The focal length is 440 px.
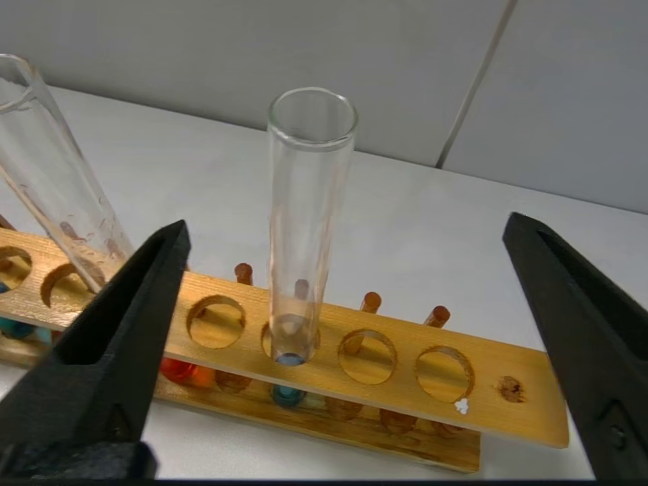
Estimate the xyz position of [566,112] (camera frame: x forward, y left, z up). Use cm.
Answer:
(29.1, -15.9, 8.5)

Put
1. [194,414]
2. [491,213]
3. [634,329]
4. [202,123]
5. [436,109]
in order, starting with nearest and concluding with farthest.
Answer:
[634,329] < [194,414] < [436,109] < [491,213] < [202,123]

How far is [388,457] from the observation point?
8.93 inches

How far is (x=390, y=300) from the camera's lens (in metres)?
0.279

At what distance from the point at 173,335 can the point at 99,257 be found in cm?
4.7

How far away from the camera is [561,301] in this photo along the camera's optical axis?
102 mm

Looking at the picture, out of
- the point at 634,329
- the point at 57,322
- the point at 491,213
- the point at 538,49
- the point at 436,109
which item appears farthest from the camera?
the point at 491,213

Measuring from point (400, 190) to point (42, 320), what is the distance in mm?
248

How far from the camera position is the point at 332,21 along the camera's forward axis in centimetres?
27.6

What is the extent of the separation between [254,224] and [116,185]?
0.105 m

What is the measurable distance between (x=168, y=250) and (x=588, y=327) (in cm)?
9.7

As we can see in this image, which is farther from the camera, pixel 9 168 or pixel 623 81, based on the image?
pixel 623 81

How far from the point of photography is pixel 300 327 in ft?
0.472

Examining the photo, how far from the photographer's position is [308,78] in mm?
313

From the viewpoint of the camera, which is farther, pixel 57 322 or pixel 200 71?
pixel 200 71

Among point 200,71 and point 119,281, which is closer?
point 119,281

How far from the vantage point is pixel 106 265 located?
0.433 feet

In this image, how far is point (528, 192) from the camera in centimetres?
34.8

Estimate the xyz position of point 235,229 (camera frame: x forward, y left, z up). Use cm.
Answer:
(29.9, 6.0, 0.9)

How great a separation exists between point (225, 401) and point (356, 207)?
0.535ft

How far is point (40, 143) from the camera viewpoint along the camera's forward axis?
0.299ft

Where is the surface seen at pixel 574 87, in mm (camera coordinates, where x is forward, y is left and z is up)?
(276, -155, 97)

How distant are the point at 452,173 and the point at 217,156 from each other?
0.185 meters
